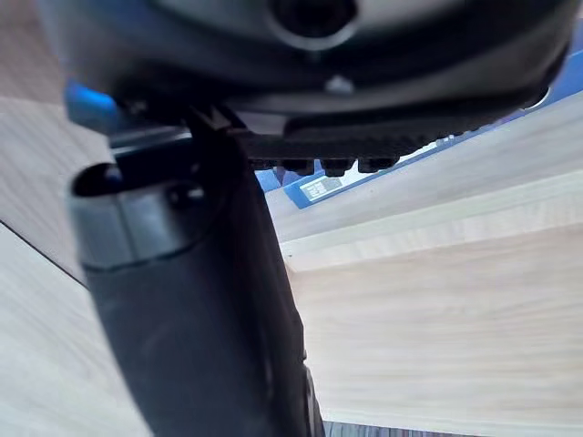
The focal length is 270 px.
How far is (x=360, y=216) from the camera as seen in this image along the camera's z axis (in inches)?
8.34

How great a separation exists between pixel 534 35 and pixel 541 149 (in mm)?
167

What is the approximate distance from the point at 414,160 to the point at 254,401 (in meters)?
0.218

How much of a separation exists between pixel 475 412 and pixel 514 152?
44.2 centimetres

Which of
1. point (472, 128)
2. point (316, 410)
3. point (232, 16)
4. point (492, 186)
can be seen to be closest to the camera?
point (232, 16)

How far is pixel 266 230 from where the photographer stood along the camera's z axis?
72mm

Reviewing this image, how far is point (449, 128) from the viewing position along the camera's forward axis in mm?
64

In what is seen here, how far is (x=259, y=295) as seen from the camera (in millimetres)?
62

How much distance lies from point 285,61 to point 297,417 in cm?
8.2

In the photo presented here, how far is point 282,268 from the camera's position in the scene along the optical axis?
0.081 m

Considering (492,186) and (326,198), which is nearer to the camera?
(492,186)

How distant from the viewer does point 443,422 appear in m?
0.443

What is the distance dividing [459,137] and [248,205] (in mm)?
211

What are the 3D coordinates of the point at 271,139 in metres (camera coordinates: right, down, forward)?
(-0.007, -0.021, 0.070)

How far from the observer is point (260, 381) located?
6.0 centimetres

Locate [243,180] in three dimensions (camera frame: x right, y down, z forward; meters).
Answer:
(-0.013, -0.010, 0.064)

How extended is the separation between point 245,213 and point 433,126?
4.7 centimetres

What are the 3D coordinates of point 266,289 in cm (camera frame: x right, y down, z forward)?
(-0.7, 1.6, 6.5)

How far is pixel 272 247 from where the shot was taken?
75 mm

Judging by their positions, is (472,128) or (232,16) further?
(472,128)

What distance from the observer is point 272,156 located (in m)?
0.082

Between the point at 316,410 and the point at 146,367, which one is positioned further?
the point at 316,410

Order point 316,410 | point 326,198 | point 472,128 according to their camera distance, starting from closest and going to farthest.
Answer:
point 472,128 < point 316,410 < point 326,198
